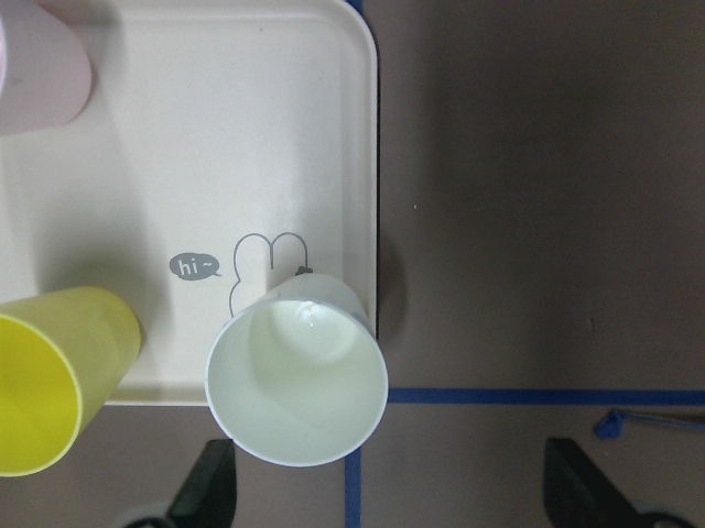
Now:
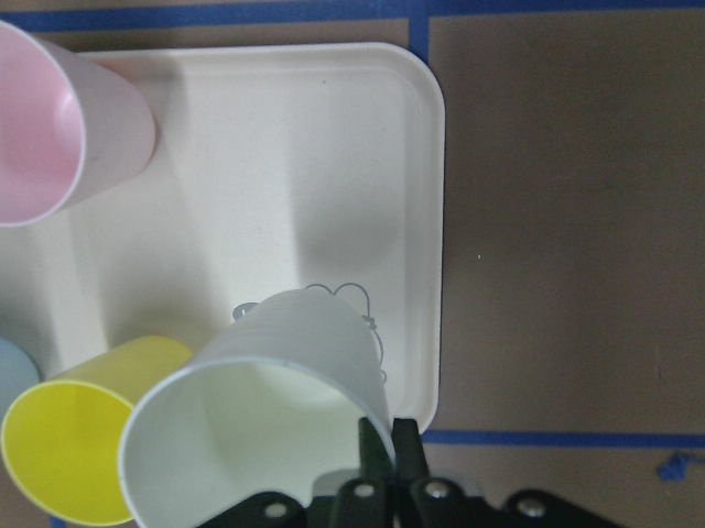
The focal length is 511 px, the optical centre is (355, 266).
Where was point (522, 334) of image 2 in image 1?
[458, 287]
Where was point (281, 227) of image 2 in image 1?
[218, 175]
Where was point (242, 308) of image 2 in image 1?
[179, 258]
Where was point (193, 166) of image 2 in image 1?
[130, 112]
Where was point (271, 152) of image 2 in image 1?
[208, 98]
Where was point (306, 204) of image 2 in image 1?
[244, 152]
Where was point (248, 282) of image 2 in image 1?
[185, 232]
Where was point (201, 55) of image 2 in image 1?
[139, 0]
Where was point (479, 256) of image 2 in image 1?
[415, 207]
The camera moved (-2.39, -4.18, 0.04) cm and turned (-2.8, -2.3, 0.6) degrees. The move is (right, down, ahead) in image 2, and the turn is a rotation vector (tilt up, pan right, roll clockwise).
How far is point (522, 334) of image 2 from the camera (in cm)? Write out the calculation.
In image 1: (458, 287)
Lens distortion: small
With the camera's turn undone = (458, 287) rotated by (2.8, 2.3, -0.6) degrees = (480, 261)
Disparity in y = 261 - 334 = -73 px
Pixels from centre = 261 - 266 = -5 px
Depth = (focal length × move down - pixels from centre × move ahead) / disparity = (511 × (-4.18) - (-5) × 0.04) / (-73) = (-2135.98 - (-0.2)) / (-73) = -2135.78 / (-73) = 29.3 cm
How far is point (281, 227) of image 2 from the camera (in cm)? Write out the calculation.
In image 1: (218, 175)
Lens distortion: small
With the camera's turn undone = (218, 175) rotated by (2.8, 2.3, -0.6) degrees = (237, 151)
Disparity in y = 151 - 227 = -76 px
Pixels from centre = 151 - 266 = -115 px
Depth = (focal length × move down - pixels from centre × move ahead) / disparity = (511 × (-4.18) - (-115) × 0.04) / (-76) = (-2135.98 - (-4.6)) / (-76) = -2131.38 / (-76) = 28.0 cm
